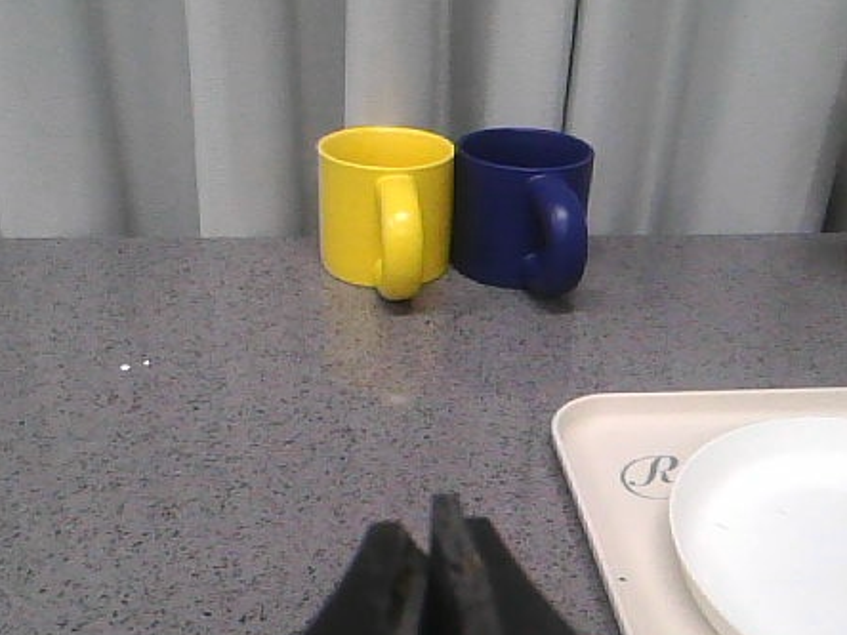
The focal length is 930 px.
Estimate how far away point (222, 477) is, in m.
0.423
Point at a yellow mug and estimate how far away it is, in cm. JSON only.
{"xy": [382, 174], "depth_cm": 55.8}
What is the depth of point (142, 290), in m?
0.591
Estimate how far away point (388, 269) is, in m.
0.550
